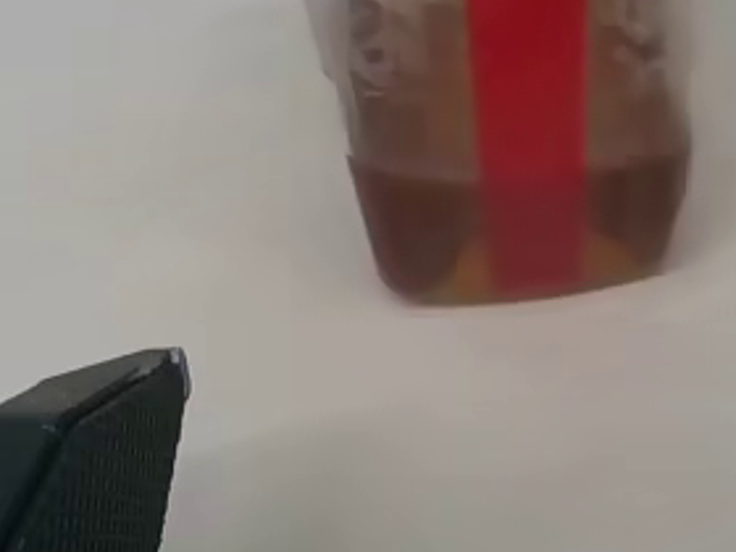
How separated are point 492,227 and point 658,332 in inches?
0.95

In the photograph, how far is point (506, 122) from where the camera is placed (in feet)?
0.393

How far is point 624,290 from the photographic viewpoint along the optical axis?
0.131 meters

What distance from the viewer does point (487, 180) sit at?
4.90 inches

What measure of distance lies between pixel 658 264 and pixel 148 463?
0.073 metres

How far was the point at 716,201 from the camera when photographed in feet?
0.455

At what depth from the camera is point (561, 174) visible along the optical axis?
0.124 metres

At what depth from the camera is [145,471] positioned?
0.091 metres

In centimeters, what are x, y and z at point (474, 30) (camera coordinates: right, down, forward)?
(1.2, -2.7, 11.2)

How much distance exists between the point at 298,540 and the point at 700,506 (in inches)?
1.66

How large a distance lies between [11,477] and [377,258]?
72 mm

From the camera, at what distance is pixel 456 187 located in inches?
4.95

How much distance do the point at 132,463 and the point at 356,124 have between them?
53 mm

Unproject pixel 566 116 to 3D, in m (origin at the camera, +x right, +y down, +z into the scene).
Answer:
(0.023, -0.018, 0.119)

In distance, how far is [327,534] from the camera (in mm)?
108

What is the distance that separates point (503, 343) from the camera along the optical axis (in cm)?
12.8

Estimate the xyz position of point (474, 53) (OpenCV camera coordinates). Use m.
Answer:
(0.012, -0.024, 0.114)
